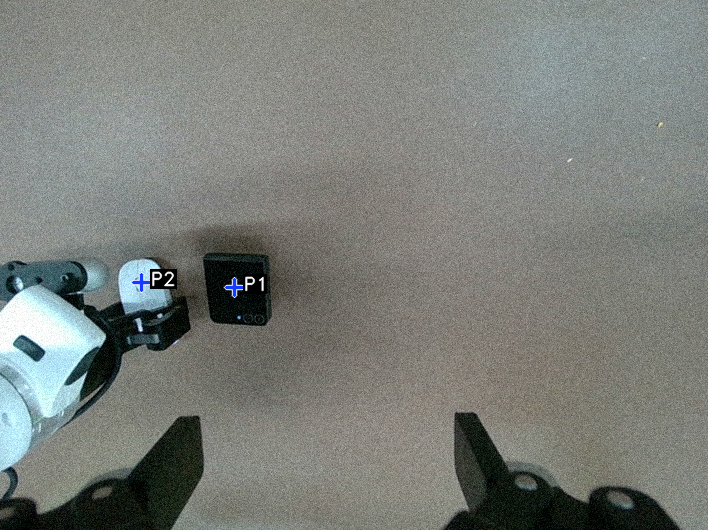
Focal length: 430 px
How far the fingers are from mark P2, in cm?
40.9

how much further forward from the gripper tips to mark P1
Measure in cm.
32.8

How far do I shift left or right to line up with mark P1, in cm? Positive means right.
-12.5

